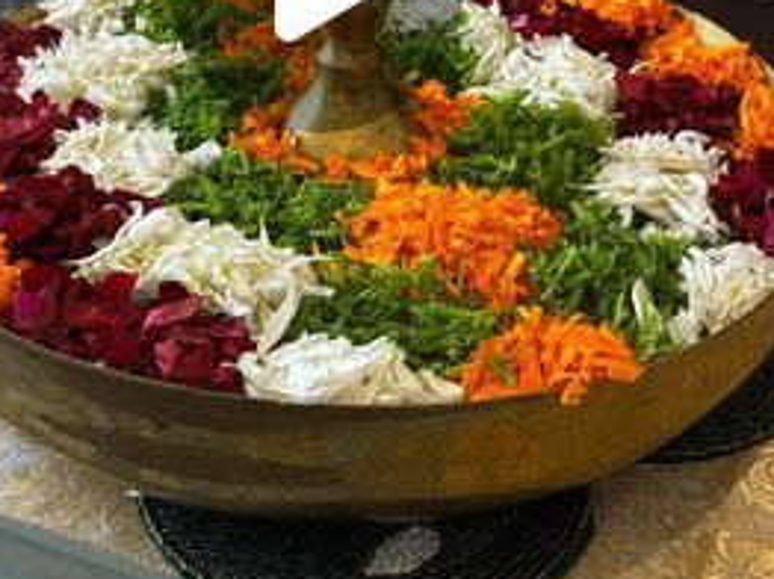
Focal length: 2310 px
Need depth of the brass urli bowl near [332, 435] from the camera. No need to be exact. Write numbers in words. eighty-three centimetres
Could you estimate how far the black beaded placemat near [373, 568] is from the camera? No need to be exact. Write numbers in words. eighty-seven centimetres
